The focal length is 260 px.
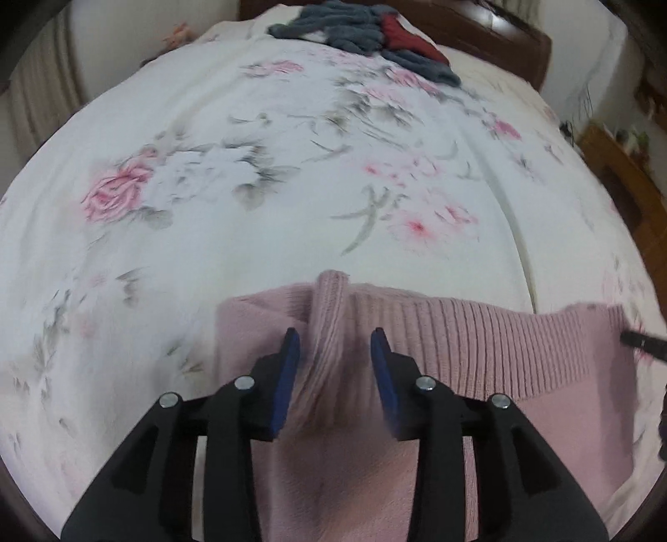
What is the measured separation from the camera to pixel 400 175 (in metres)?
0.261

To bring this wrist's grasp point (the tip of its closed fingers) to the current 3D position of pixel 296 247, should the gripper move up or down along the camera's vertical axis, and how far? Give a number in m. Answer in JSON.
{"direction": "up", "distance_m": 0.055}

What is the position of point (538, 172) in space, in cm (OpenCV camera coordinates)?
(39.6, -20.0, 35.1)

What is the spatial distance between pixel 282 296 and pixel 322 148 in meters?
0.190

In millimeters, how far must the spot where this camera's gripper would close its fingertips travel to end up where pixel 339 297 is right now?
23

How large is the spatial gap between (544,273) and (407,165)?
8.36 inches

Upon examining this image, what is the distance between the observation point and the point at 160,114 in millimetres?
260

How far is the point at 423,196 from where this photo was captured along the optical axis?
0.821 ft

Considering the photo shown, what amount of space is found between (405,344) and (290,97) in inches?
14.94

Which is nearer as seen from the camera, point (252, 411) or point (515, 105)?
point (252, 411)

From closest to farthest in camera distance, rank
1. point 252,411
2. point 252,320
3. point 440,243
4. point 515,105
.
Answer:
point 252,411
point 252,320
point 440,243
point 515,105

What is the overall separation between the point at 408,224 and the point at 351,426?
0.176 m

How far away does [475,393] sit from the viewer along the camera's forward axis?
13.1 centimetres

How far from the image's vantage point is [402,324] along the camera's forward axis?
14.3cm

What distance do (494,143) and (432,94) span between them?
0.627 ft

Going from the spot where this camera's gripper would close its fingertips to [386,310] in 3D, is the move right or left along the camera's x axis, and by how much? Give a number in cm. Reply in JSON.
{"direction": "right", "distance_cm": 3.0}

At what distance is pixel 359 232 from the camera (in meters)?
0.208

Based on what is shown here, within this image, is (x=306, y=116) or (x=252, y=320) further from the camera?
(x=306, y=116)

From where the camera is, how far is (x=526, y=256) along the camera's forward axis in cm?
24.1

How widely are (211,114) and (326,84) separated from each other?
21.9 centimetres

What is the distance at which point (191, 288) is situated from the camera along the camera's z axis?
5.86 inches

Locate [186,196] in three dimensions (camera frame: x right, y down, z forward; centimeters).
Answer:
(-13.6, -7.2, 19.8)

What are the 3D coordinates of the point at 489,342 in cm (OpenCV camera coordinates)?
(10.6, 4.6, 14.9)

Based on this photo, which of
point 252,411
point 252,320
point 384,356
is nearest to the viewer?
point 252,411

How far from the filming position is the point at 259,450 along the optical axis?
100 millimetres

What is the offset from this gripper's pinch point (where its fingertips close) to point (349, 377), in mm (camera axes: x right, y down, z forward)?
(8, 17, -8)
